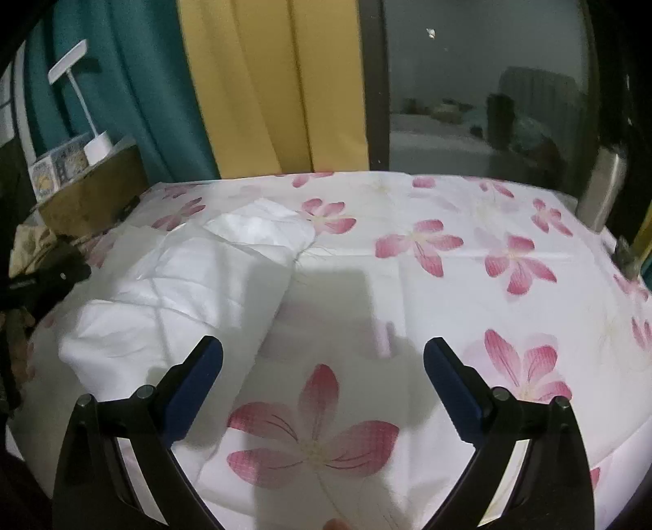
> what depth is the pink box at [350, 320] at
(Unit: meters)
I don't see a pink box.
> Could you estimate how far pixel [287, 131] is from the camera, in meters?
0.380 metres
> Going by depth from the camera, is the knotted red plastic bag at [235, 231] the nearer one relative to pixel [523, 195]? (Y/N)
No knotted red plastic bag in view, so I can't say.
